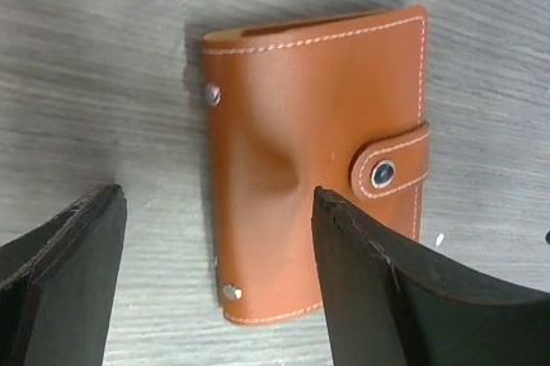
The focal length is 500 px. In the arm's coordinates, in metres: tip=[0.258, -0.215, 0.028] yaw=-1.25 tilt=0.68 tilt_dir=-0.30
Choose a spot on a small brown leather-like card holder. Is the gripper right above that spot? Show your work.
Small brown leather-like card holder: at (315, 101)
Going straight down, the gripper lands at: (194, 179)
Error right in the picture ~ 0.031 m
Error up in the picture ~ 0.028 m
Picture right, in the arm's axes = (cos(yaw), sin(yaw)) = (cos(-1.25), sin(-1.25)) = (0.315, -0.949)
Picture up, in the arm's axes = (-sin(yaw), cos(yaw)) = (0.949, 0.315)
Move = error right * picture right + error up * picture up = 0.031 * (0.315, -0.949) + 0.028 * (0.949, 0.315) = (0.036, -0.021) m
Target = tip + move = (0.258, -0.215) + (0.036, -0.021) = (0.294, -0.236) m
Distance to move = sqrt(0.036**2 + (-0.021)**2) = 0.042 m
Lined up (within 0.02 m)? 0.042 >= 0.02, so no
